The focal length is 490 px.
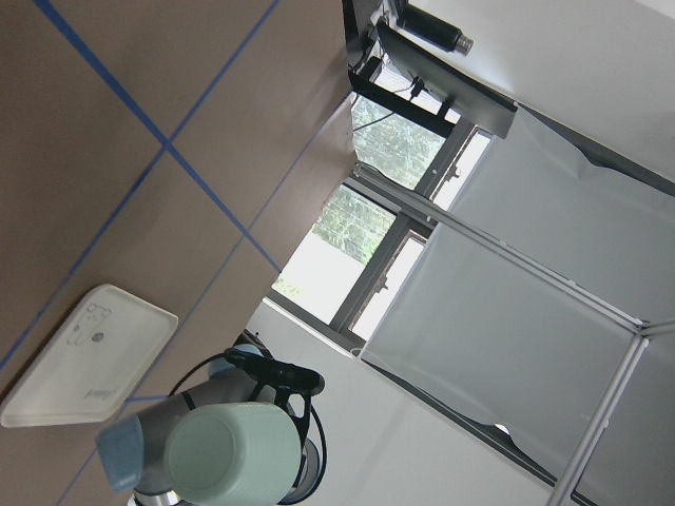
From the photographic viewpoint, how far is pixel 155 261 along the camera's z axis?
76.9 centimetres

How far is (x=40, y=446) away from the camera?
76.5cm

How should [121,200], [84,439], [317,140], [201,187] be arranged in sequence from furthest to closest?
[317,140] > [84,439] > [201,187] > [121,200]

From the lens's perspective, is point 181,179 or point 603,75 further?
point 603,75

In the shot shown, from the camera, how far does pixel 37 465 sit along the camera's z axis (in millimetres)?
787

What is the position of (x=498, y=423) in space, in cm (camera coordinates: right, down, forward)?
(80.9, 84.7, 246.5)

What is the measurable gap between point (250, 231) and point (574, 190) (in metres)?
2.309

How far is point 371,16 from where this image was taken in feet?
3.672

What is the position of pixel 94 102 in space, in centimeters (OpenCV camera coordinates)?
(-24.7, -15.5, 49.6)

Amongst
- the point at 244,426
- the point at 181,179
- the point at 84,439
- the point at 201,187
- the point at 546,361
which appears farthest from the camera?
the point at 546,361

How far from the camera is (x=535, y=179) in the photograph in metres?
2.784

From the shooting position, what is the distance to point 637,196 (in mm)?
2701

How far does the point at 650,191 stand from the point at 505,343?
1.189 meters

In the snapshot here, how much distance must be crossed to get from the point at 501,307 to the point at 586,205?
0.777m

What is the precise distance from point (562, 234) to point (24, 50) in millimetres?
2754

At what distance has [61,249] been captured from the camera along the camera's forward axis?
57.1 centimetres

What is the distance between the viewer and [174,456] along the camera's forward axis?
13.61 inches

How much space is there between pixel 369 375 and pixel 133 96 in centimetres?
216.3

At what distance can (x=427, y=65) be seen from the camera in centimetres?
98.9

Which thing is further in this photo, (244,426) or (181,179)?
(181,179)

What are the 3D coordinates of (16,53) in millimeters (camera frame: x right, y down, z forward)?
(-263, -166, 398)

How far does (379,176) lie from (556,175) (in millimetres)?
1771

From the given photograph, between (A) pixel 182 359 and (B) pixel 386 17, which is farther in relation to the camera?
(B) pixel 386 17
